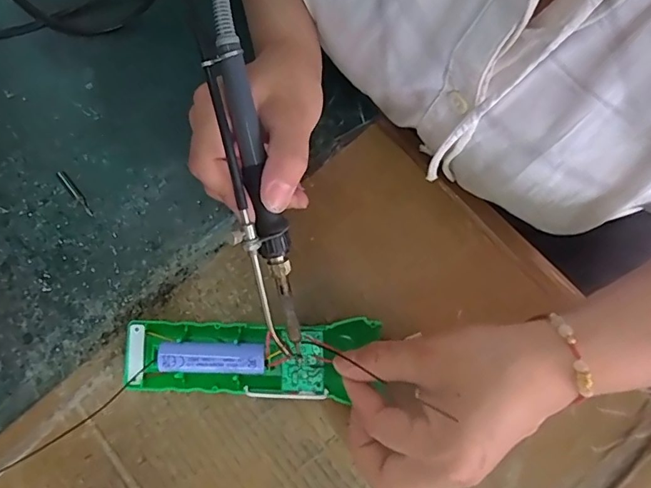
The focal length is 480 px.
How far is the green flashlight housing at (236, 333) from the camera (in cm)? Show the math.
Opposite edges: (127, 337), (380, 337)
True span ~ 15.3 cm
Apparent span = 380 - 127 = 253 px
Depth = focal length * true span / apparent span = 480 * 15.3 / 253 = 29.0 cm
